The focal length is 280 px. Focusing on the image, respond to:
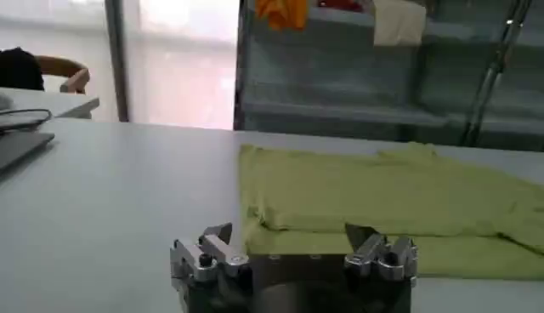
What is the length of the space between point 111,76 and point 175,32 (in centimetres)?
46.5

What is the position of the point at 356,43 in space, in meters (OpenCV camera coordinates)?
(0.420, -0.582, 1.402)

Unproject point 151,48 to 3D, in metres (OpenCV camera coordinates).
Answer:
(-0.676, -0.619, 1.556)

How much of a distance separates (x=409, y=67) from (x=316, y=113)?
0.703 m

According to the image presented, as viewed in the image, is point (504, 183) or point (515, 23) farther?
point (515, 23)

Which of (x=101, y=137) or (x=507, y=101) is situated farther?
(x=507, y=101)

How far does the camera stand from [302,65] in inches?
56.18

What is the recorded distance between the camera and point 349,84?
148.7 centimetres

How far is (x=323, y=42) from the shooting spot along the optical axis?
1388mm

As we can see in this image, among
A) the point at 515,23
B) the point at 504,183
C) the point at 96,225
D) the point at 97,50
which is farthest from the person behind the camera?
the point at 97,50

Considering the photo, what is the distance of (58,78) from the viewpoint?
152.5 centimetres

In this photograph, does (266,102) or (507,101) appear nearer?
(266,102)

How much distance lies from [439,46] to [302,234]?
1.416 metres

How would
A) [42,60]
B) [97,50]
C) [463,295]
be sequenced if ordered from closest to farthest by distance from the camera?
[463,295] → [42,60] → [97,50]

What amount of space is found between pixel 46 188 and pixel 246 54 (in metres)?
1.192

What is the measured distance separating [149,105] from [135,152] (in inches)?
53.91

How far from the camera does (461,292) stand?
0.256 metres

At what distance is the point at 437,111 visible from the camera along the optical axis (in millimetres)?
1294

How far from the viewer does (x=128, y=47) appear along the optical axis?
1549mm

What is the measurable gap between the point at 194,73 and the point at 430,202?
150.0 centimetres

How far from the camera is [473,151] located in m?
0.644

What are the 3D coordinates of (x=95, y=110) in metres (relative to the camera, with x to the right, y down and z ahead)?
(-1.077, -0.302, 1.691)

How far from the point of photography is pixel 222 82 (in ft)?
5.352
